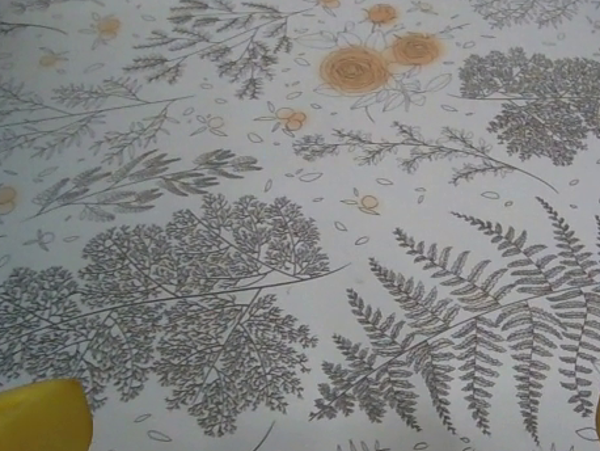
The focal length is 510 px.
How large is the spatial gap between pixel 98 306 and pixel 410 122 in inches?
6.87

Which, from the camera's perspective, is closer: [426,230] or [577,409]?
[577,409]

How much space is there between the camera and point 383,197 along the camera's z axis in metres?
0.24

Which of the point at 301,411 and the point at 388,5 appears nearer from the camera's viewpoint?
the point at 301,411

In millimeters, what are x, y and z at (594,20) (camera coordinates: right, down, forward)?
(188, -131, 308)

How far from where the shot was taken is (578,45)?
29.7 cm

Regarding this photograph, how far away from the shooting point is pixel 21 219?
24.7 cm

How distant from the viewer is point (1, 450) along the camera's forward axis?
0.07 metres

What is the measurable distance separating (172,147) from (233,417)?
139 mm

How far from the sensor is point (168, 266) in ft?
0.75

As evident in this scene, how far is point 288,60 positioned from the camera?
0.30 meters

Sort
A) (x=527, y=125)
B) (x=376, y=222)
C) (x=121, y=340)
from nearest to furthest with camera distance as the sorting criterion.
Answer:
(x=121, y=340)
(x=376, y=222)
(x=527, y=125)

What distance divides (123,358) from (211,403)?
41 mm

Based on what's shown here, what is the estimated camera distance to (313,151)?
26.0 cm

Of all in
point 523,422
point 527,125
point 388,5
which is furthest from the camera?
point 388,5

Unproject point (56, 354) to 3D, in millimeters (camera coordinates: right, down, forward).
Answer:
(-96, 51, 211)

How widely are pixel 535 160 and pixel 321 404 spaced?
16.0 cm

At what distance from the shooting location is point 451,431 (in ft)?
0.61

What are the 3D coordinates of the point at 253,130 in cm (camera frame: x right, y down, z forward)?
(-2.4, -5.0, 27.0)

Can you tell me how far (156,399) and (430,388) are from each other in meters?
0.10

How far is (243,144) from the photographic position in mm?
265

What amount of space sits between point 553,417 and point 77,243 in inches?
8.33

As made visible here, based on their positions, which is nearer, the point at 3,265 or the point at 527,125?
the point at 3,265
